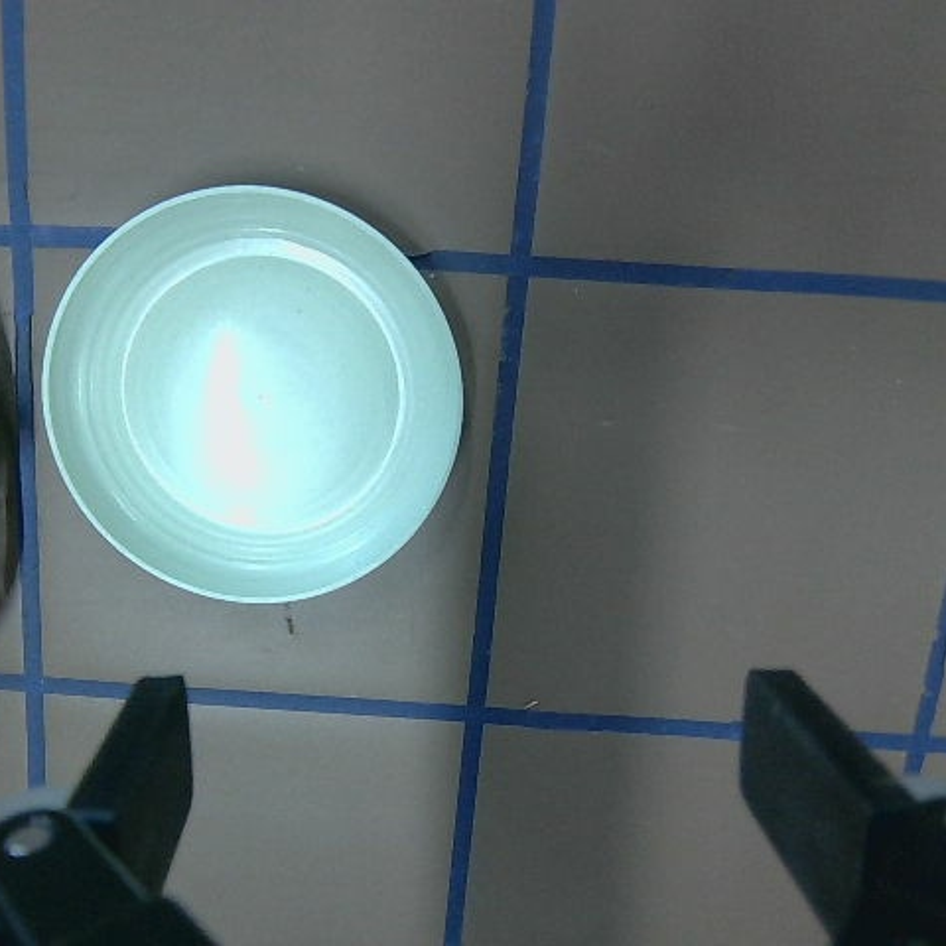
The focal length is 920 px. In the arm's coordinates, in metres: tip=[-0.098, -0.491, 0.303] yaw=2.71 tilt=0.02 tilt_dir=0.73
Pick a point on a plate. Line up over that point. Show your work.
Plate: pixel (253, 369)
Spot straight below the gripper: (439, 418)
Gap right in the image ≈ -0.089 m
Gap up in the image ≈ 0.024 m
Image right, in the arm's axes = (cos(yaw), sin(yaw)) = (cos(2.71), sin(2.71)) = (-0.908, 0.418)
Image up, in the arm's axes = (-sin(yaw), cos(yaw)) = (-0.418, -0.908)
Move = gap right * image right + gap up * image up = -0.089 * (-0.908, 0.418) + 0.024 * (-0.418, -0.908) = (0.071, -0.059) m
New position = tip + move = (-0.098, -0.491) + (0.071, -0.059) = (-0.027, -0.550) m
Length of the move = sqrt(0.071^2 + (-0.059)^2) = 0.092 m
Lined up before the move (within 0.02 m)? 0.092 >= 0.02, so no
